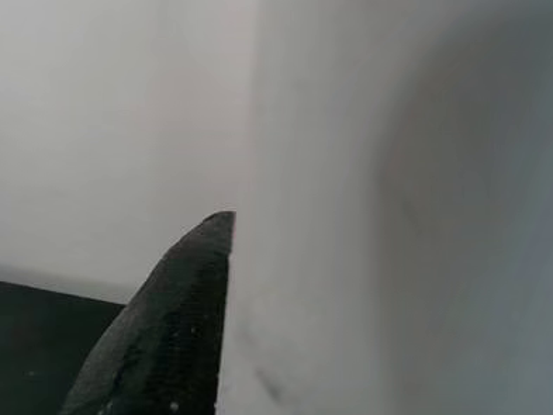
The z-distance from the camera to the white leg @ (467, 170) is 6 cm.
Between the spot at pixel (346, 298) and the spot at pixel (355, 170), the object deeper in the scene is the spot at pixel (355, 170).
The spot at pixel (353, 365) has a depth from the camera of 6 cm.
